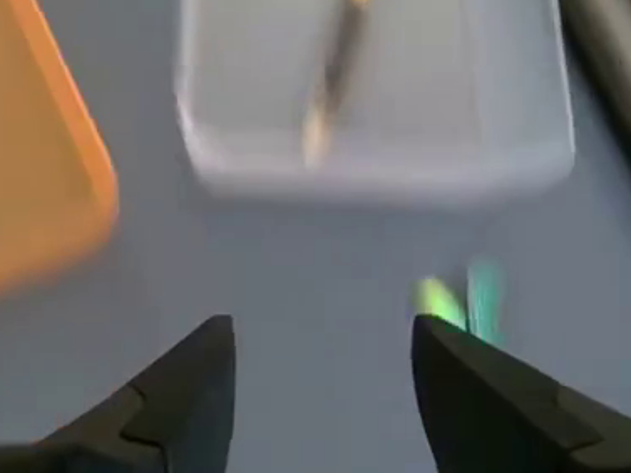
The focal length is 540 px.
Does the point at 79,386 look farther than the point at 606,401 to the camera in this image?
No

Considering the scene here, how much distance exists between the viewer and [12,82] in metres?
0.265

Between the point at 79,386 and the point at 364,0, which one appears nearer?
the point at 79,386

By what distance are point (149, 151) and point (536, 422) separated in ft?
0.813

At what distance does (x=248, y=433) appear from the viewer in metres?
0.258

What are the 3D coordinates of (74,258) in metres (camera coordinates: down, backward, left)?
(0.010, -0.255, 0.117)

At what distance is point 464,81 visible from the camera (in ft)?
1.097

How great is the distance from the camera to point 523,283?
317 millimetres

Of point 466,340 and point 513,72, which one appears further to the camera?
point 513,72

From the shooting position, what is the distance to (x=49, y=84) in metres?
0.270

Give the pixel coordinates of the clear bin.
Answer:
[471, 142]

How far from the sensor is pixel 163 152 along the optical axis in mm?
279

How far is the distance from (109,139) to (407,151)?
0.533ft

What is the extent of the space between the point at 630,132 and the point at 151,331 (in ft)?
1.038

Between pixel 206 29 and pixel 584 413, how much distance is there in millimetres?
285

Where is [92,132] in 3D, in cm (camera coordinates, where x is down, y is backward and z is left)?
(-5.3, -26.9, 11.3)

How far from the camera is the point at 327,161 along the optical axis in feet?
0.990

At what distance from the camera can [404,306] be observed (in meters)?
0.295
